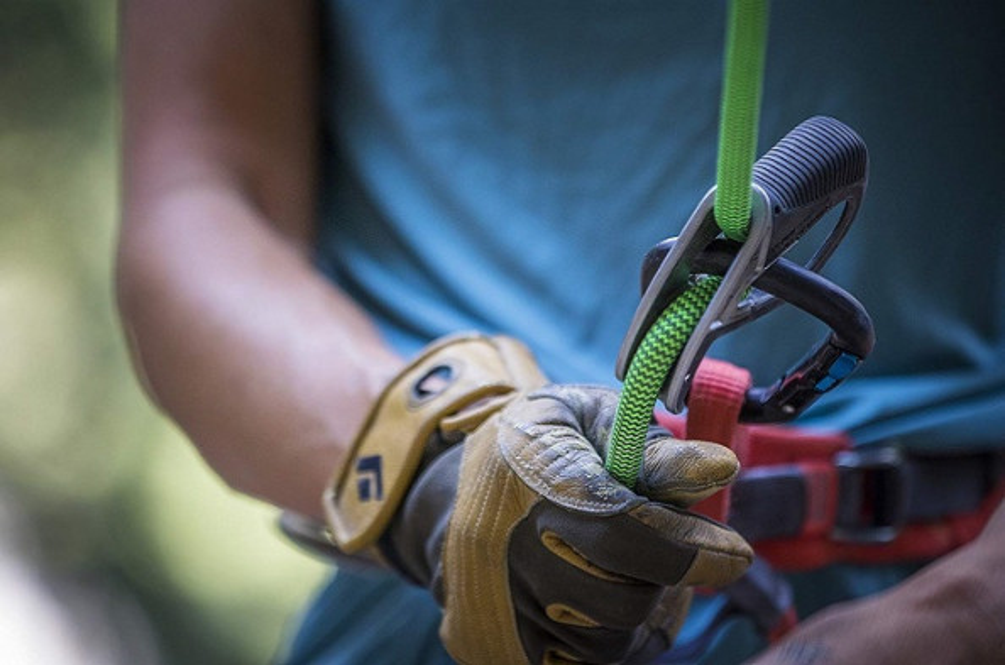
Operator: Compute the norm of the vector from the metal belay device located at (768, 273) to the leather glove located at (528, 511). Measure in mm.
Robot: About 132 millimeters apart.
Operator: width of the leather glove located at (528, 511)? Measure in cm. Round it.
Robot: 11 centimeters or so.
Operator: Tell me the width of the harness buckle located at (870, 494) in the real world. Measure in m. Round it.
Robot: The harness buckle located at (870, 494): about 0.04 meters.
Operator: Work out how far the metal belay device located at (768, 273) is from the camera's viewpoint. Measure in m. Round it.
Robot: The metal belay device located at (768, 273) sits about 0.74 meters away.
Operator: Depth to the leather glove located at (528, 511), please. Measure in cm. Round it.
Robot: 81 centimeters from the camera.
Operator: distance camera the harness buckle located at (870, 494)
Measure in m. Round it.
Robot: Maybe 0.93 meters.
